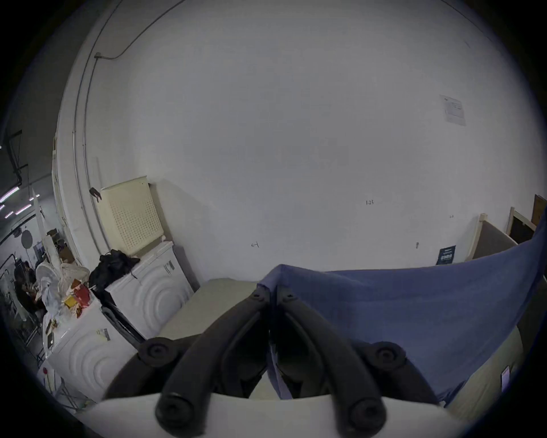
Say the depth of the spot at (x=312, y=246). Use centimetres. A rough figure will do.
85
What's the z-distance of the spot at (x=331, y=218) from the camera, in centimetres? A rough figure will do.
77
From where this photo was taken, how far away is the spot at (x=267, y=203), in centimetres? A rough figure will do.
83
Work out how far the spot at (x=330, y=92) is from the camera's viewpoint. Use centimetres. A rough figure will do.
56
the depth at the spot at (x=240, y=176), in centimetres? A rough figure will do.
81
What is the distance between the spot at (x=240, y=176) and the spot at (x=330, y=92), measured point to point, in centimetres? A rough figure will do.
61
